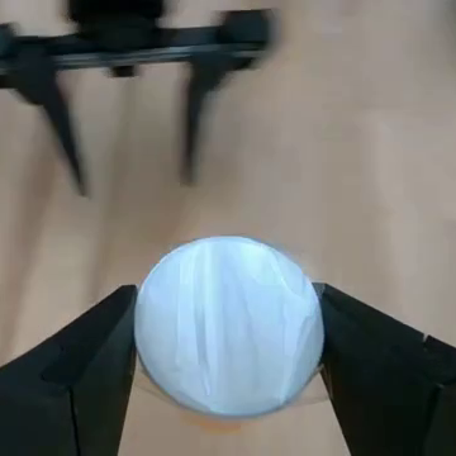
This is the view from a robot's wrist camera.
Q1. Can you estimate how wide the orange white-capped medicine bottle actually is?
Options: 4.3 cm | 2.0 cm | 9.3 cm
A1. 4.3 cm

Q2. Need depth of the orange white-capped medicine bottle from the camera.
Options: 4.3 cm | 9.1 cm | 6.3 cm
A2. 9.1 cm

